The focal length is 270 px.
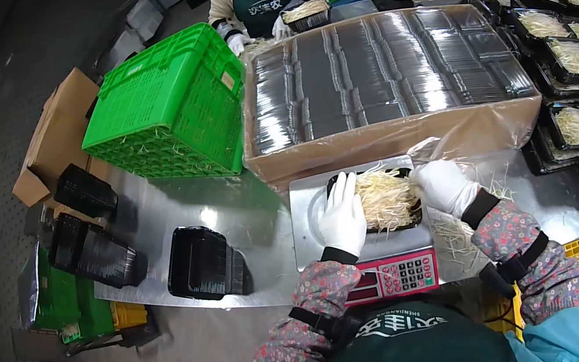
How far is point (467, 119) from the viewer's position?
48.7 centimetres

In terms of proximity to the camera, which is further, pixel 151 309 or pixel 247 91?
pixel 151 309

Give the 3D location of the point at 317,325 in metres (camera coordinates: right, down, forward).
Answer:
(0.038, 0.225, 0.379)

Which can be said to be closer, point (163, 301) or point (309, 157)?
point (309, 157)

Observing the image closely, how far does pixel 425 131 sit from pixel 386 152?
10.4cm

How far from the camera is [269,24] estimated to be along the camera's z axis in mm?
1022

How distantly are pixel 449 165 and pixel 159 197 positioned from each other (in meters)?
0.99

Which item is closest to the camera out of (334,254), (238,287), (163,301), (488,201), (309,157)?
(488,201)

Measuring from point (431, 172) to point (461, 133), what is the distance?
0.810ft

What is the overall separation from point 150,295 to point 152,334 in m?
1.12

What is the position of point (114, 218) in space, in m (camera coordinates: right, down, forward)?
(-0.839, 0.156, 1.074)

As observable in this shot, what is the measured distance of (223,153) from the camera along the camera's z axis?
79.6 cm

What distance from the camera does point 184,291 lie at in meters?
0.63

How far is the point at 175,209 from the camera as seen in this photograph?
928mm

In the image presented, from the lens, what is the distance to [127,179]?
1186 millimetres

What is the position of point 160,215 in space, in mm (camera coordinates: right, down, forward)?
(-500, 120, 951)

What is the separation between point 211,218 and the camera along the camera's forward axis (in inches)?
33.20

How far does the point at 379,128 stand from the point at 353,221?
20.1cm

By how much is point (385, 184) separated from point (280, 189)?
332 mm

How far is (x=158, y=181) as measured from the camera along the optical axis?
3.388 feet

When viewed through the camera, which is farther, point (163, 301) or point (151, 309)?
point (151, 309)

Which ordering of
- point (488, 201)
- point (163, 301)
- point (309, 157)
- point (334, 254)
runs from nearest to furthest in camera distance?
1. point (488, 201)
2. point (334, 254)
3. point (309, 157)
4. point (163, 301)

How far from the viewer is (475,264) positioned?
0.51 meters
